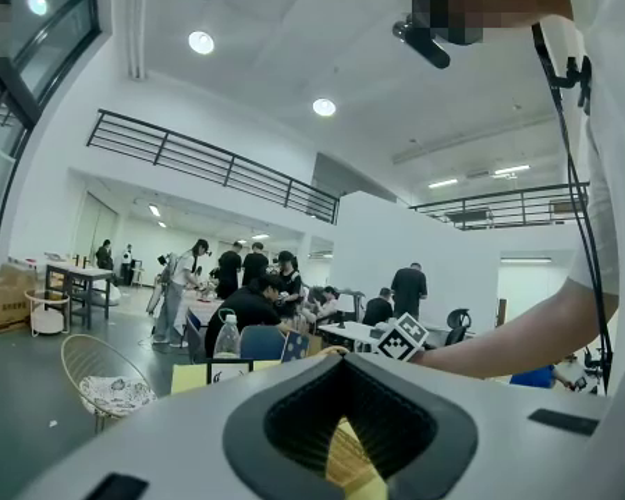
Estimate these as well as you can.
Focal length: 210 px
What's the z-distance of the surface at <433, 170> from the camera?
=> around 6.43 meters
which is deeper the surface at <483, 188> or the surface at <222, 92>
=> the surface at <483, 188>
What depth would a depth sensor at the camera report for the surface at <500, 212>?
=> around 3.98 meters
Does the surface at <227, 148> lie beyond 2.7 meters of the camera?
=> yes
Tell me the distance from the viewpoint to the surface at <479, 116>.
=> around 3.79 meters
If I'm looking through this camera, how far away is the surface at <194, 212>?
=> around 4.55 meters
